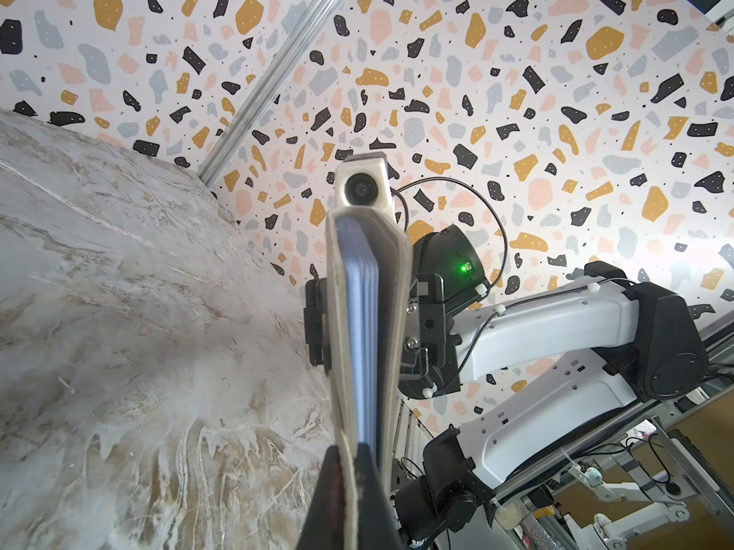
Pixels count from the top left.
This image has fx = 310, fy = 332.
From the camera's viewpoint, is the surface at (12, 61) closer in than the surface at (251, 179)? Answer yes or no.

Yes.

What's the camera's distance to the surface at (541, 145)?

26.7 inches.

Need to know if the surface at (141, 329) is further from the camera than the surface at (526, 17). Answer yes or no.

No.

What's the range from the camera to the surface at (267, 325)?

20.9 inches.

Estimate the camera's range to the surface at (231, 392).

14.6 inches.

